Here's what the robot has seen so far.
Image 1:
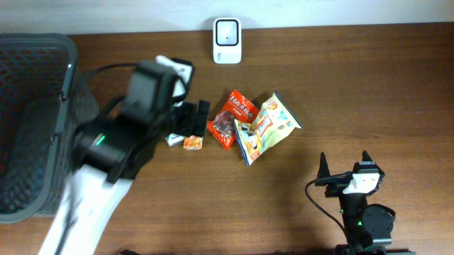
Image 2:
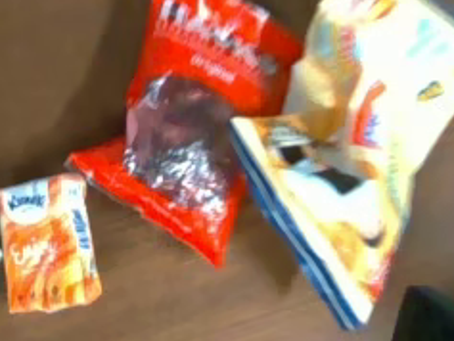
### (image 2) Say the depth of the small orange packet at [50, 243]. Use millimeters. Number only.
356

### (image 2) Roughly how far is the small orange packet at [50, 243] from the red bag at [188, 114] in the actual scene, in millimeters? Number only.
114

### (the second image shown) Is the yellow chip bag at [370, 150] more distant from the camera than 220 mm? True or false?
True.

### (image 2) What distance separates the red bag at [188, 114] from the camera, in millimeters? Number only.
382

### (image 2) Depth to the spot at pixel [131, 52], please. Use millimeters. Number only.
420

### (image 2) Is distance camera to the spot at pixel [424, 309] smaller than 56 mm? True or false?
False.

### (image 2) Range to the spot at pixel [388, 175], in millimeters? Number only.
382

